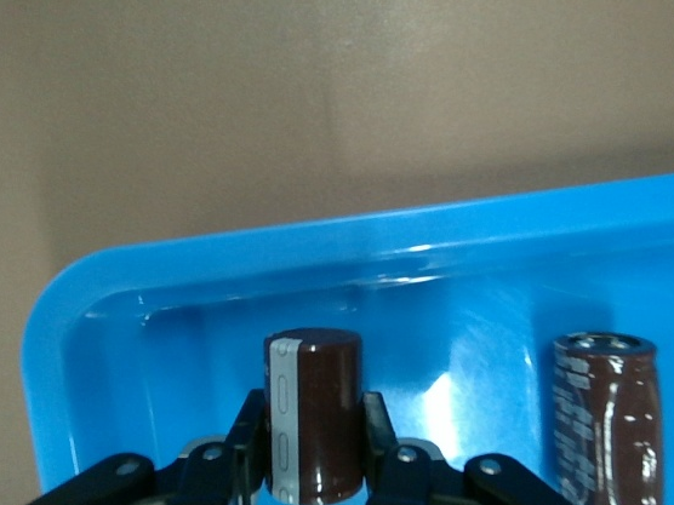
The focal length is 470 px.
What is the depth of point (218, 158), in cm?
16.8
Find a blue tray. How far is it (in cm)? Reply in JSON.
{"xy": [458, 293], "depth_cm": 16.7}
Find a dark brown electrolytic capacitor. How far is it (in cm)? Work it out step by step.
Pixel: (313, 363)
Opposite edges: (267, 418), (361, 416)
Apparent size = √((361 - 267)² + (418 - 416)²) = 94 px
Real size ≈ 2.7 cm
Distance = focal length · real size / apparent size = 470 · 2.7 / 94 = 13.5 cm
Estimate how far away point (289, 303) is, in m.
0.168
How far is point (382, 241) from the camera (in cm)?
13.6
